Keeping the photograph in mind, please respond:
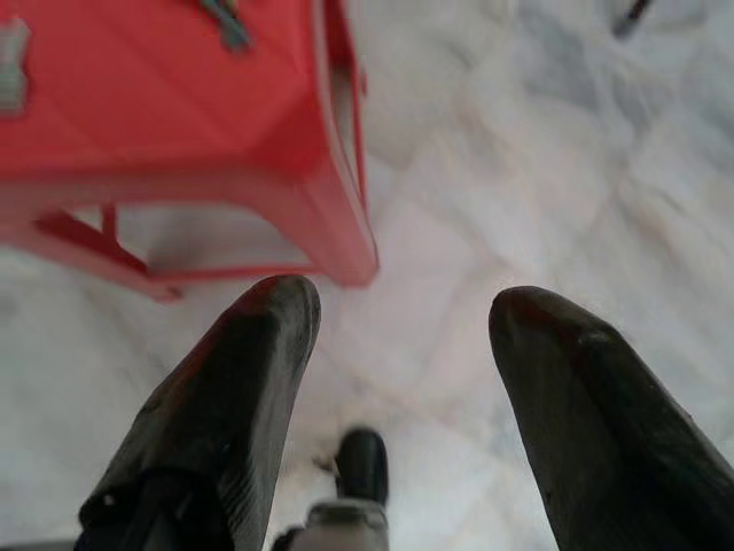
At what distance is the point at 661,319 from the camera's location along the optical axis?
66.0 cm

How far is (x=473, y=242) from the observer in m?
0.67

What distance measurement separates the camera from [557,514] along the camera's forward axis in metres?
0.07

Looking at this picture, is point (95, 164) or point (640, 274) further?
point (640, 274)

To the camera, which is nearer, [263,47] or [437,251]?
[263,47]

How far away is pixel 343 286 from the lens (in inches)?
26.09

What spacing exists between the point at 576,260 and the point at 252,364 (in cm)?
69.0

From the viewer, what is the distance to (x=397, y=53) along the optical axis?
71.2 centimetres

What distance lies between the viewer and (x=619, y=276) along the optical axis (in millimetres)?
668

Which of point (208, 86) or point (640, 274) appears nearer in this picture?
point (208, 86)

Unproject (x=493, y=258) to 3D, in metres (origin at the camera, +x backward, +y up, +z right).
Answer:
(-0.670, 0.020, 0.191)

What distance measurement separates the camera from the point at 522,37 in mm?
710

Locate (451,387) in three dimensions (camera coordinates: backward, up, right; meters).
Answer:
(-0.650, -0.163, 0.125)

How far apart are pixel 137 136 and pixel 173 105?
25 mm

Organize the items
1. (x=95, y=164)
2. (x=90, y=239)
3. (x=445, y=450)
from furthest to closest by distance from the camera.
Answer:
(x=445, y=450), (x=90, y=239), (x=95, y=164)

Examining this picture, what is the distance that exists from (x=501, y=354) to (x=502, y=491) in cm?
62.9

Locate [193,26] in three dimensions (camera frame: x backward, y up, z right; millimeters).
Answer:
(-236, 127, -88)

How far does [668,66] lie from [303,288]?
0.86m

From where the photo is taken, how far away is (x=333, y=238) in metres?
0.39

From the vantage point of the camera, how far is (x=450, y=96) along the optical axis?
2.290 feet

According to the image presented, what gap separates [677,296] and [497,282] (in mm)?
266

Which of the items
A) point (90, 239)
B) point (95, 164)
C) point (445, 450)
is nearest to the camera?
point (95, 164)

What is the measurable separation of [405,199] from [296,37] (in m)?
0.45
